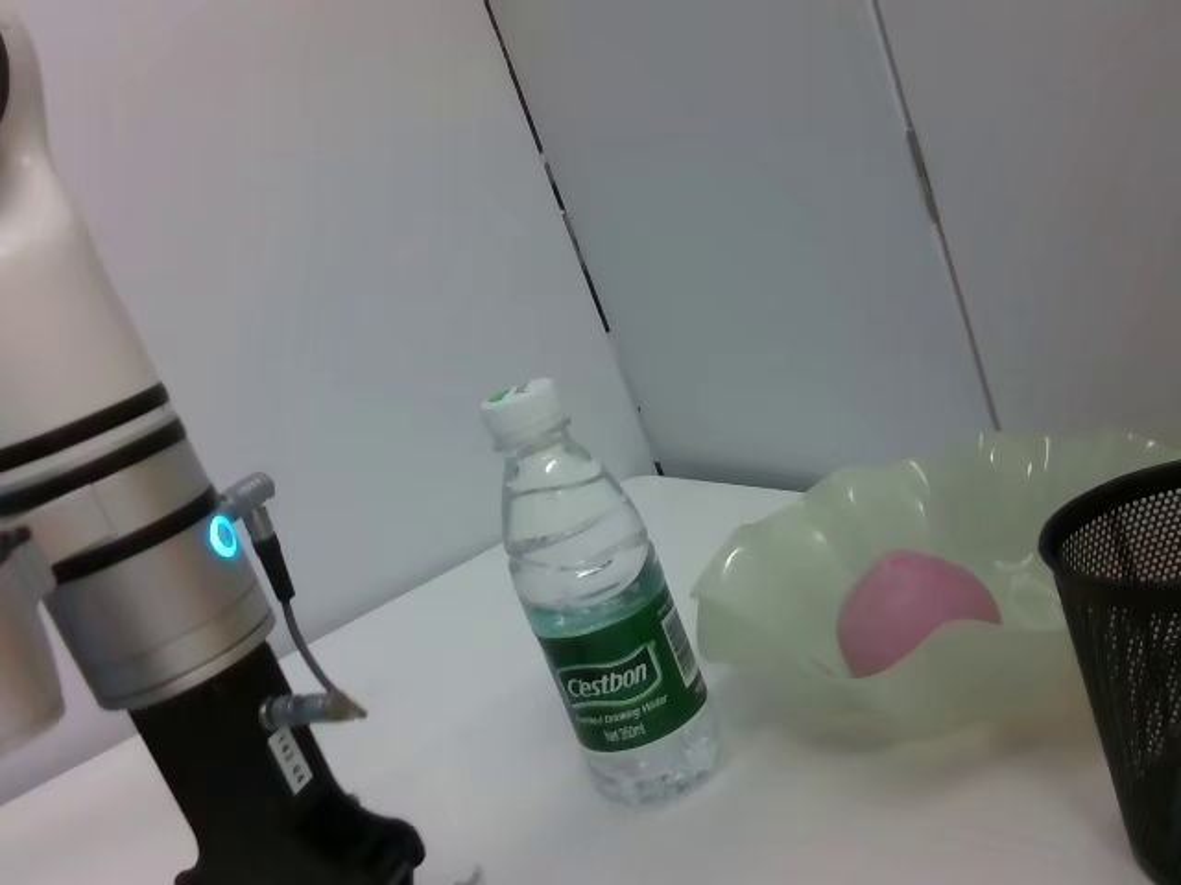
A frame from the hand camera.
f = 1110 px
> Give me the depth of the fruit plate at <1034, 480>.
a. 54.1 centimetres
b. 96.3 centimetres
a. 54.1 centimetres
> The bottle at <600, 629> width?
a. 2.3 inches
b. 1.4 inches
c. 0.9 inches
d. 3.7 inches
a. 2.3 inches
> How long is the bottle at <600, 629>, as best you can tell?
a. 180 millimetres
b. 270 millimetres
a. 180 millimetres
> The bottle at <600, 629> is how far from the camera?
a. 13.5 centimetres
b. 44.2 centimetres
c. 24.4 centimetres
b. 44.2 centimetres
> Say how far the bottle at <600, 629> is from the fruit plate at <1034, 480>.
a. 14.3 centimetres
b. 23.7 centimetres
b. 23.7 centimetres
